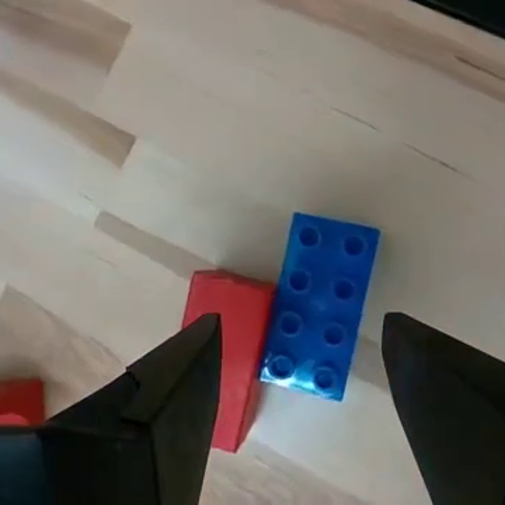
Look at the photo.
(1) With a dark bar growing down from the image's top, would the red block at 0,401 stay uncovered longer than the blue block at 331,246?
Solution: yes
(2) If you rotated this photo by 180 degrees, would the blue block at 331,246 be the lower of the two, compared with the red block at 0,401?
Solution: yes
